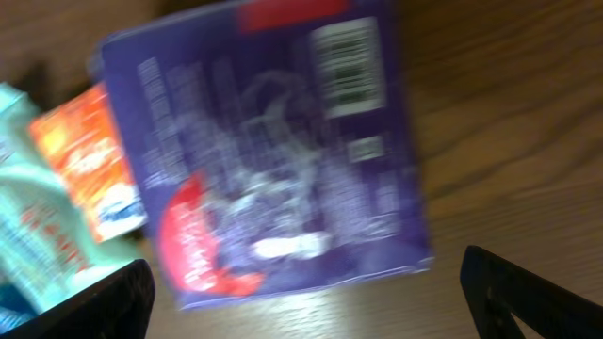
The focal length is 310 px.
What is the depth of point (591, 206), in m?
0.174
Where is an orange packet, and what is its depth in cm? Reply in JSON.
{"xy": [73, 132], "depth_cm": 15.1}
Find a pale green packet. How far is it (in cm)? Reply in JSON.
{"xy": [55, 262], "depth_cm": 16.5}
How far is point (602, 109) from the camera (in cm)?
16.3
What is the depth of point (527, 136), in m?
0.167
